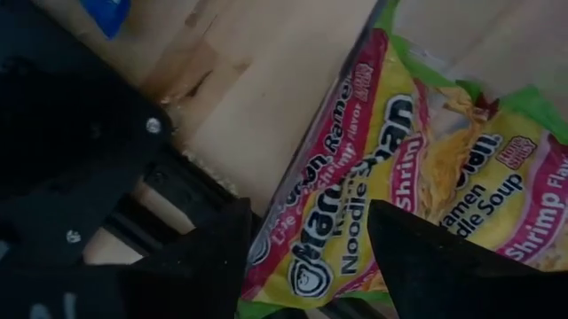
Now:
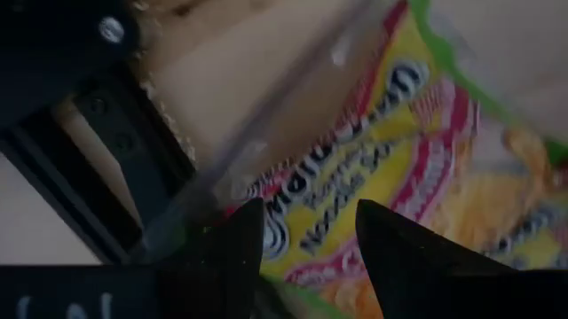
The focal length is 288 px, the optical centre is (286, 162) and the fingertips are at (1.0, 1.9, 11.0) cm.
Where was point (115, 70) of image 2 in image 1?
[163, 150]
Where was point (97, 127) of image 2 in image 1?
[163, 192]
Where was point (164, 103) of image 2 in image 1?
[202, 159]
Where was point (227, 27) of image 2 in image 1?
[227, 89]
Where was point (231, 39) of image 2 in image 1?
[232, 96]
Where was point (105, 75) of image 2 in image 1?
[157, 156]
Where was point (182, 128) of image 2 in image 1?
[221, 174]
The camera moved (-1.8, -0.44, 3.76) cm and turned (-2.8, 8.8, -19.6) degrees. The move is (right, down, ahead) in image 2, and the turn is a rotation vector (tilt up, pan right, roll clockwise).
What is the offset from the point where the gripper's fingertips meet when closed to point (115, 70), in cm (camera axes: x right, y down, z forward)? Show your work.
In image 1: (163, 150)
Lens distortion: small, but the point shifts too little to triangulate reliably
Depth: about 13.8 cm
Right of the camera = (x - centre x) * depth / focal length = (115 - 286) * 13.8 / 288 = -8.2 cm
Down from the camera = (y - centre y) * depth / focal length = (70 - 162) * 13.8 / 288 = -4.4 cm
Offset = (right, down, depth) - fingertips = (-8.2, -4.4, 13.8) - (1.0, 1.9, 11.0) = (-9.2, -6.3, 2.8) cm
Between the fingers? no
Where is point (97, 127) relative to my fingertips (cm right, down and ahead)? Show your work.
In image 1: (163, 192)
Lens distortion: small
Corrected for the turn = (163, 192) rotated by (2.8, -8.8, 19.6) degrees = (107, 126)
Parallax in x = 107 - 97 = 10 px
Pixels from centre = 107 - 286 = -179 px
Depth = (focal length * move right - pixels from centre * move ahead) / parallax = (288 * (-1.8) - (-179) * 3.76) / 10 = (-518.4 - (-673.04)) / 10 = 154.64 / 10 = 15.5 cm
Right of the camera = (x - centre x) * depth / focal length = (97 - 286) * 15.5 / 288 = -10.2 cm
Down from the camera = (y - centre y) * depth / focal length = (127 - 162) * 15.5 / 288 = -1.9 cm
Offset = (right, down, depth) - fingertips = (-10.2, -1.9, 15.5) - (1.0, 1.9, 11.0) = (-11.2, -3.8, 4.5) cm
Between the fingers? no
